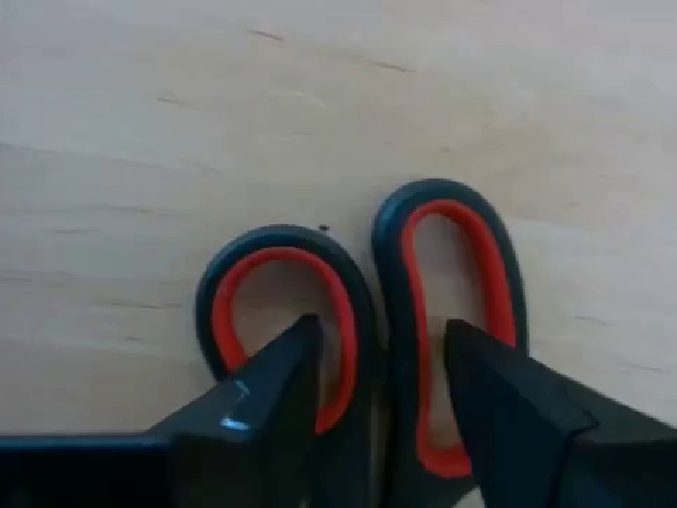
(1) The spot at (608, 43) — depth?
Solution: 0.091 metres or so.
(2) What's the length of the vector from the spot at (34, 408) to the spot at (608, 43)?
Solution: That's roughly 0.140 metres.
(3) How far is the spot at (674, 285) from where the picture was taken?
Solution: It's about 0.094 metres away.
(4) Estimate, in the real 3D scene, the distance from the spot at (674, 285) to the spot at (466, 57).
Solution: That's roughly 0.064 metres.
(5) Compute the depth of the spot at (600, 64) in camera coordinates.
Solution: The camera is 0.091 metres from the spot at (600, 64).
(6) Estimate the distance from the camera to the spot at (466, 57).
Solution: Looks like 0.091 metres.
(7) How far back from the lens is the spot at (344, 469)?
Solution: Maybe 0.091 metres.
